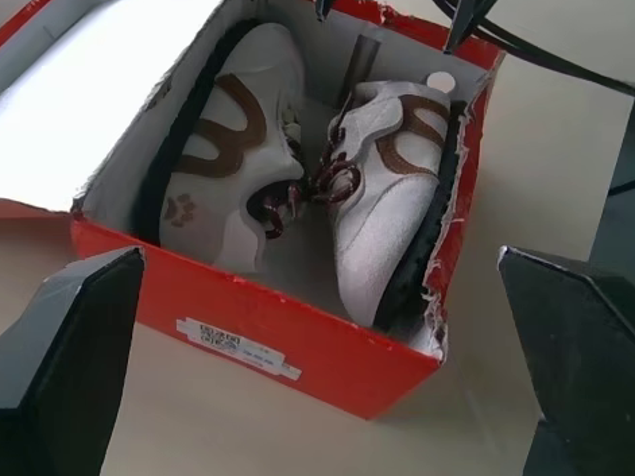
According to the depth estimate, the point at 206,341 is 23.8 centimeters from the camera.
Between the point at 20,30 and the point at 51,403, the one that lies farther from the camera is the point at 20,30.
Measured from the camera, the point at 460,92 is 30.0 centimeters away.
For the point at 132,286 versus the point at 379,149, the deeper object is the point at 379,149.
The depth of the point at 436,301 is 19.9 centimeters.
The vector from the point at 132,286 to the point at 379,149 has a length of 17.8 centimeters.
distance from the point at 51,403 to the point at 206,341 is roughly 18.0 centimeters
